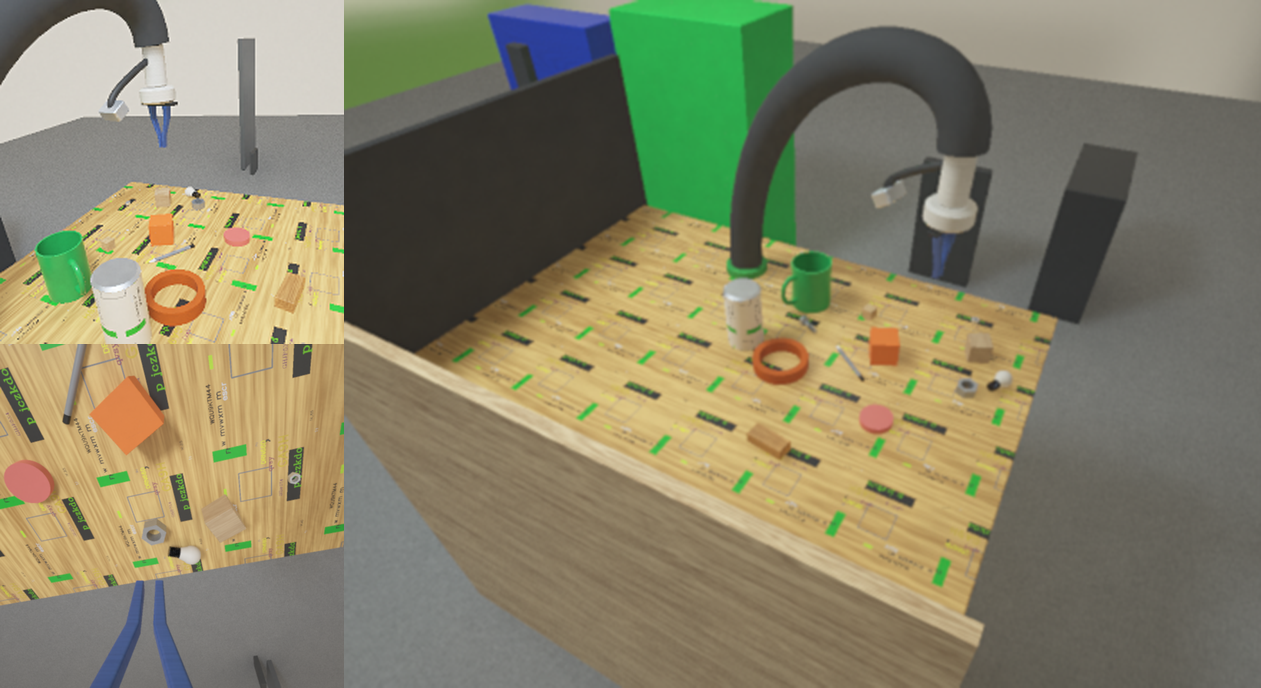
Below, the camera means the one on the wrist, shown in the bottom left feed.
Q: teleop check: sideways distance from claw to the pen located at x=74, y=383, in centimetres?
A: 8.4 to the left
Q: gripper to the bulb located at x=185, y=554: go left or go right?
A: right
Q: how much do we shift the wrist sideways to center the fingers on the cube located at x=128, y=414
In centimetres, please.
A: 2.5 to the left
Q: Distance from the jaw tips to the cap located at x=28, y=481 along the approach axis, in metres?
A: 0.179
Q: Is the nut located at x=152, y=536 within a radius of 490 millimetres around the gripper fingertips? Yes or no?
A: Yes.
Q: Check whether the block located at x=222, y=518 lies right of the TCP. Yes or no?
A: Yes.
